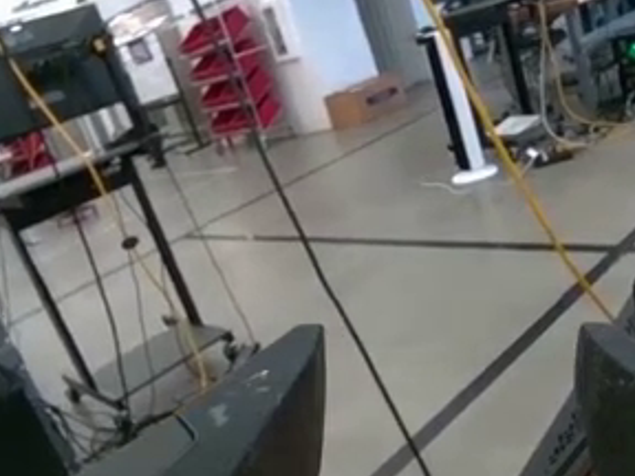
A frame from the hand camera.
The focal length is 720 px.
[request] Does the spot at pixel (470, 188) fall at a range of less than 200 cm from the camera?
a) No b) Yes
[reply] a)
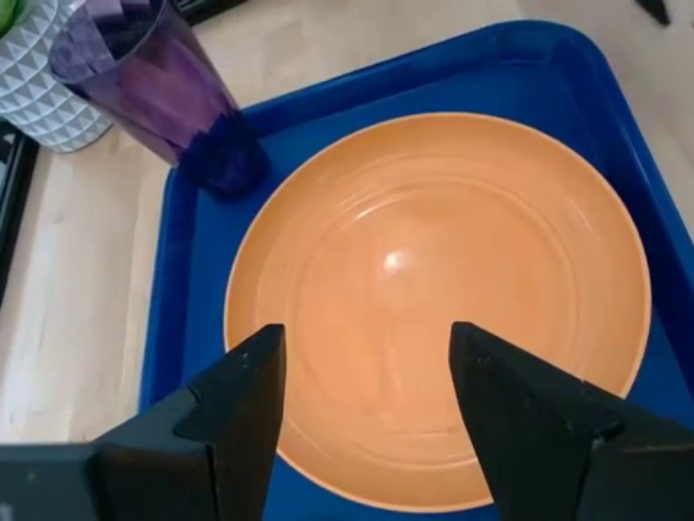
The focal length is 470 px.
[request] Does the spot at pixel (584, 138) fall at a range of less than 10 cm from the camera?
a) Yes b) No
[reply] b)
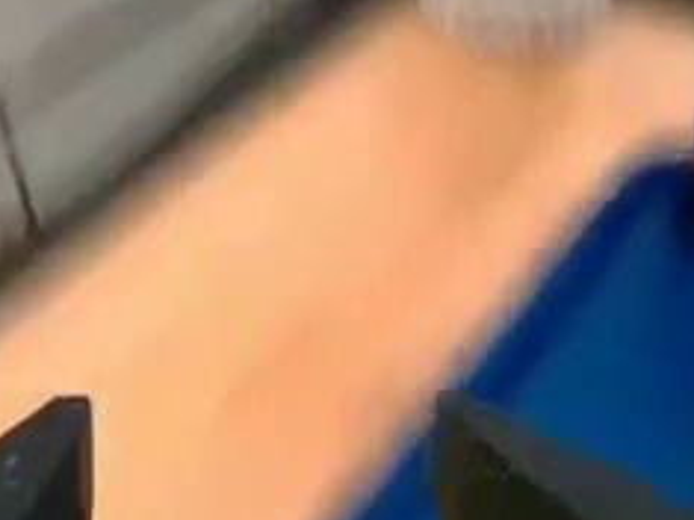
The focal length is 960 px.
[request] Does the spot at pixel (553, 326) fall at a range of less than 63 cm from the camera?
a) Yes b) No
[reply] a)
